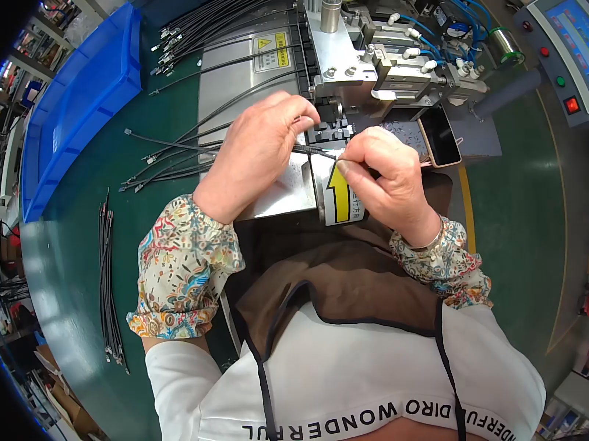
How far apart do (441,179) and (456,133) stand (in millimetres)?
178

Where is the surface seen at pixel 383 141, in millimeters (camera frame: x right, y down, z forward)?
(79, -72, 184)

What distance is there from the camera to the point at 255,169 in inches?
7.06

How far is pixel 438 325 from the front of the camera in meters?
0.17

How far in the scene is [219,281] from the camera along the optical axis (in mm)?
288

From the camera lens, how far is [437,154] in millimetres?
611

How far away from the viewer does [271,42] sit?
269 mm

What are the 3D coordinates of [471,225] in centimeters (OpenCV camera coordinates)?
(105.5, 4.1, 105.7)

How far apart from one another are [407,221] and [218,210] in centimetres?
17.4

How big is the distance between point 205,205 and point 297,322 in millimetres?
139

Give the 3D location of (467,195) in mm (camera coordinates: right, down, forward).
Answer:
(1005, -144, 1040)

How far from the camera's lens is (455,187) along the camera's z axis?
1059mm

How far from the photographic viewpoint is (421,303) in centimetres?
19.6

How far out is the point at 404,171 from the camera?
0.571 feet

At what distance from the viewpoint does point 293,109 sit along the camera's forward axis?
0.18 metres
